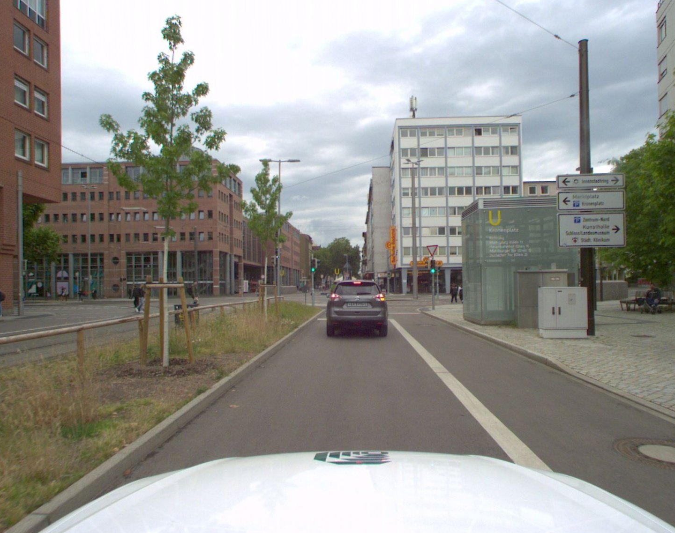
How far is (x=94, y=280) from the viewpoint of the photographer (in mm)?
68673

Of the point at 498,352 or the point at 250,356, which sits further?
the point at 498,352

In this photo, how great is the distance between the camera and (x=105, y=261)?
2688 inches

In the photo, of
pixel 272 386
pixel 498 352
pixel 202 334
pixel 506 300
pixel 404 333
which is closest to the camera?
pixel 272 386

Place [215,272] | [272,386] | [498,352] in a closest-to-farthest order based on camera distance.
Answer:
[272,386] < [498,352] < [215,272]

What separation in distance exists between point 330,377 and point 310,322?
10.6 metres

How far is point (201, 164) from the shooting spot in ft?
25.5

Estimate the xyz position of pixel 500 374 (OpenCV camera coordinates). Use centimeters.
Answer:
(277, 181, 761)

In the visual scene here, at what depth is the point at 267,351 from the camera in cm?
968

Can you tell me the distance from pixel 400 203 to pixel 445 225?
7030mm

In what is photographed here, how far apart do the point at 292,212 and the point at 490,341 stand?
867 cm

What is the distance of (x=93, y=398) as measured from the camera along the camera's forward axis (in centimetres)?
494

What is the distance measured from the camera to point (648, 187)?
32.6 ft

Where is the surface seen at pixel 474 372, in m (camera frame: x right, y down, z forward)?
(2.42, 1.85, 7.92)

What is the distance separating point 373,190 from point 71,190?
155 feet

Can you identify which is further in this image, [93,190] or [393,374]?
[93,190]

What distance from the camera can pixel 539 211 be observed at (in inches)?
598

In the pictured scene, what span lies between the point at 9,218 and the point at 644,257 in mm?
33483

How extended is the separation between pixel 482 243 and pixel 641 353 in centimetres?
733

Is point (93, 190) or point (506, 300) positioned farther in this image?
point (93, 190)

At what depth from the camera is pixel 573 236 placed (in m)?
12.4

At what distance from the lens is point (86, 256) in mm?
68720

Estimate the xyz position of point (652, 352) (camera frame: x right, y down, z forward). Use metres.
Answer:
(6.45, 1.75, 9.16)
